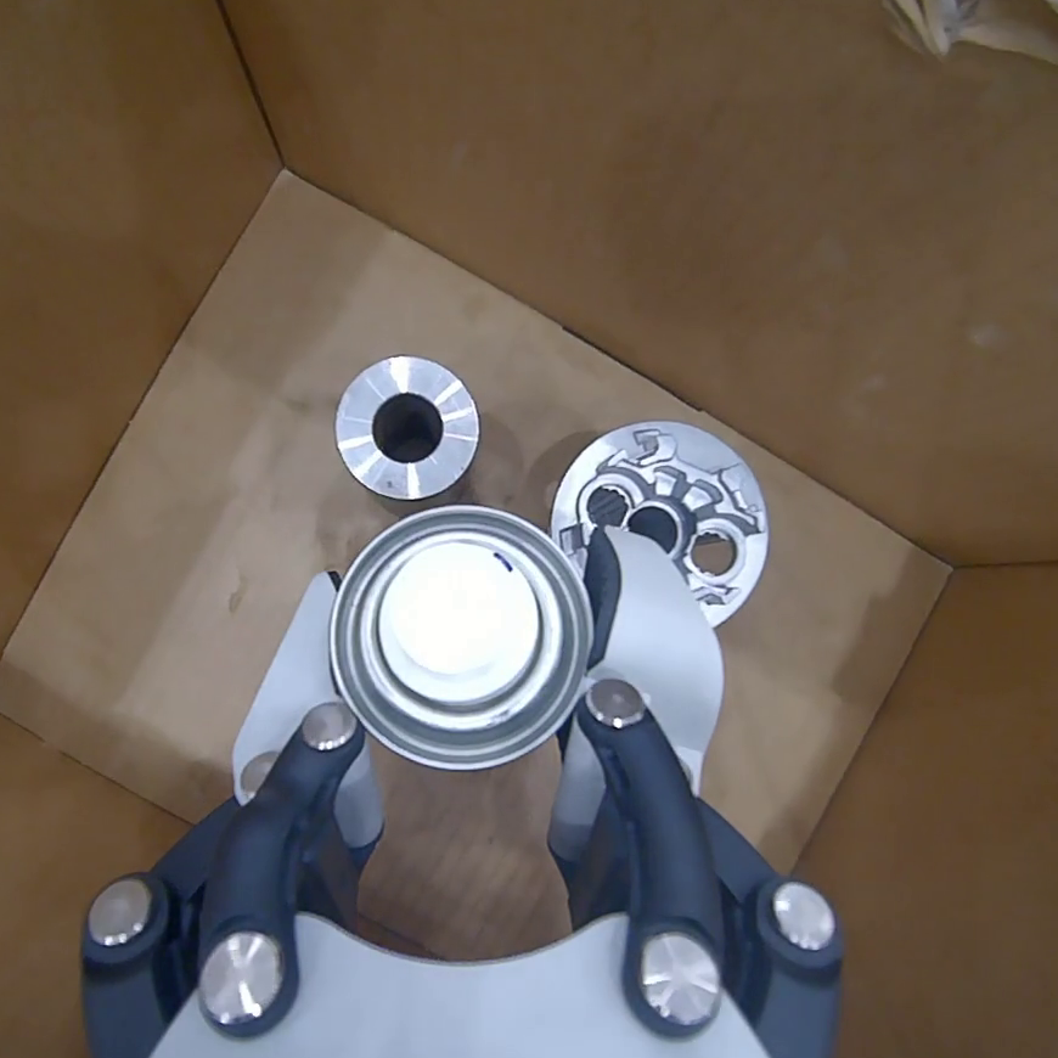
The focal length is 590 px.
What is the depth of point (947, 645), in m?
0.21
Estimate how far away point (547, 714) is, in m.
0.08
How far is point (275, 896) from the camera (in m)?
0.06
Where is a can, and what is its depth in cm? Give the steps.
Location: (461, 685)
Opposite edges: (431, 765), (487, 509)
Apparent size = sqrt((487 - 431)**2 + (765 - 509)**2) = 262 px
Real size ~ 4.0 cm
Depth = focal length * real size / apparent size = 590 * 4.0 / 262 = 9.0 cm
